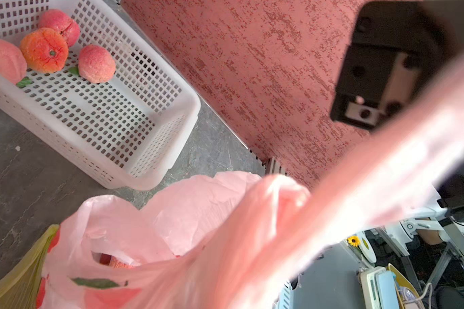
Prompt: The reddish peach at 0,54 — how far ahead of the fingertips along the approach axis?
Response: Roughly 24.3 cm.

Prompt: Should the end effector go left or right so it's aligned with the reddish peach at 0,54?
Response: My answer: left.

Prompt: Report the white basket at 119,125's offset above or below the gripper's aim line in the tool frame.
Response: You'd move 11.1 cm down.

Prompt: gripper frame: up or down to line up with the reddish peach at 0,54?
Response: The gripper should go up.

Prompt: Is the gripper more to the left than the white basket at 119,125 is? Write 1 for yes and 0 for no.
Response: 0

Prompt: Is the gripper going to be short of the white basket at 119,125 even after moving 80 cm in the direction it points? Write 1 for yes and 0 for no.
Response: 0

